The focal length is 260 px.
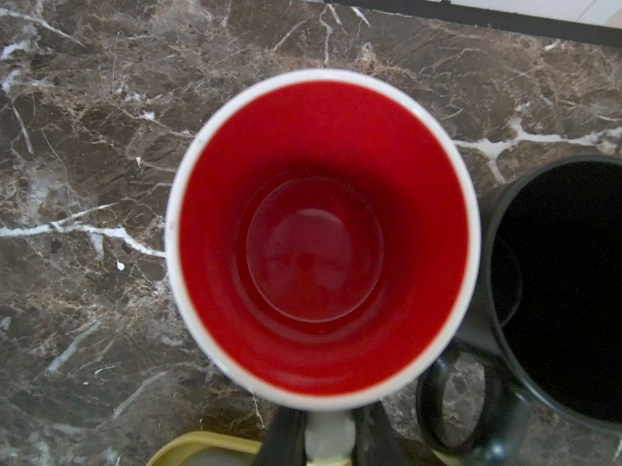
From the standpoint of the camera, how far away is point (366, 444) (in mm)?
60

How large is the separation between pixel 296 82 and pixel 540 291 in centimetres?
17.6

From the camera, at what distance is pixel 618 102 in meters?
0.175

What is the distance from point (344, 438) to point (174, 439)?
0.460 ft

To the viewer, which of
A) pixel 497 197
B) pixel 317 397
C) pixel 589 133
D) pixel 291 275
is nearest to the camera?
pixel 317 397

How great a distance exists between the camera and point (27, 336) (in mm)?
192

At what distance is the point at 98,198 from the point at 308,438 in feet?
0.704

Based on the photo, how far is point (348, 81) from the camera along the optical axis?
0.076 m

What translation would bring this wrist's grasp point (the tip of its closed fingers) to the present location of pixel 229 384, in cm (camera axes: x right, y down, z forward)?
(-5.8, 4.2, 8.0)

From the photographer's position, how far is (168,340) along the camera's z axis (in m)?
0.183

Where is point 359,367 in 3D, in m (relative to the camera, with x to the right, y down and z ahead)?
(0.015, 0.037, 0.077)

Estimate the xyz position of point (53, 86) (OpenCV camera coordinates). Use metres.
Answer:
(-0.199, -0.107, 0.218)

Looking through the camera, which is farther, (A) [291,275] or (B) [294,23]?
(B) [294,23]

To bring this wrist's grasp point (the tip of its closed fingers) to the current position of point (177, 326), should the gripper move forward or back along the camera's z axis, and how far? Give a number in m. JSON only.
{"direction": "forward", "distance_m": 0.089}

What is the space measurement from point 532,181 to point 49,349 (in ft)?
0.939

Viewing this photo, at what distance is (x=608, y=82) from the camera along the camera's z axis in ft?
0.584

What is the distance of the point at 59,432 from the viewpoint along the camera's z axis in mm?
182

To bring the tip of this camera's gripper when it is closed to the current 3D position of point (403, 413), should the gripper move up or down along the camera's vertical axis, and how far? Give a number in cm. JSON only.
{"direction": "down", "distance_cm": 5.8}

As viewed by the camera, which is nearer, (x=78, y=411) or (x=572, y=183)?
(x=572, y=183)

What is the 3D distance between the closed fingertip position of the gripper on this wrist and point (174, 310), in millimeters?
133

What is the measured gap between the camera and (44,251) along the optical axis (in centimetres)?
20.0

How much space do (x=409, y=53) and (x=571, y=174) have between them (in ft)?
0.510

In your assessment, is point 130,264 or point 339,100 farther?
point 130,264

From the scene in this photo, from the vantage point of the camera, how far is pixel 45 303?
194 millimetres

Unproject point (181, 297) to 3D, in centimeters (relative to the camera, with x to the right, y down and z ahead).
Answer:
(-3.1, 1.5, 6.6)

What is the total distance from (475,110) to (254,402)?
9.65 inches

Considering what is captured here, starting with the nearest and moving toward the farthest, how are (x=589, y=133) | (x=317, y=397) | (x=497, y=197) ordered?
1. (x=317, y=397)
2. (x=497, y=197)
3. (x=589, y=133)
